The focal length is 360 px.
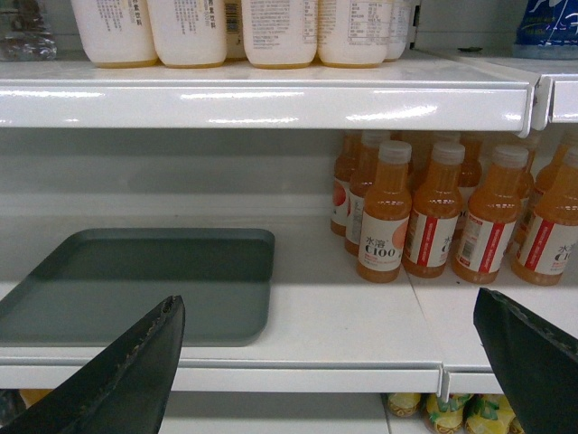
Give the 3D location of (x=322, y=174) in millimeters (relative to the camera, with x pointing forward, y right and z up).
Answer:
(653, 46, 91)

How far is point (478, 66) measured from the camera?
34.8cm

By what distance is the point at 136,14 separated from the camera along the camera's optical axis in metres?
0.304

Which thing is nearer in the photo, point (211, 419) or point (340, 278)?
point (340, 278)

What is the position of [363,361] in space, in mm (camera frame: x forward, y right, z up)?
(399, 73, -150)

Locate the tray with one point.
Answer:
[145,280]

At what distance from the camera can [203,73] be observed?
0.906ft

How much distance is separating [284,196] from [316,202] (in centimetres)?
6.0

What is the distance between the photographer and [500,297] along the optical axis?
0.093m

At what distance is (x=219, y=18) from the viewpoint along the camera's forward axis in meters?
0.305

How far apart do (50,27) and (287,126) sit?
0.340m

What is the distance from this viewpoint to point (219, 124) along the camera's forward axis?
0.249 meters

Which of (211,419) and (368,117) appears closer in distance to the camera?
(368,117)

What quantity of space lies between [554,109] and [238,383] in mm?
376

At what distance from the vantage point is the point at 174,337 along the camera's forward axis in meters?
0.093

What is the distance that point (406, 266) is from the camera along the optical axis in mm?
540

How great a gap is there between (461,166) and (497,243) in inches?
4.49

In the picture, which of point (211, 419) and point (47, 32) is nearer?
point (47, 32)
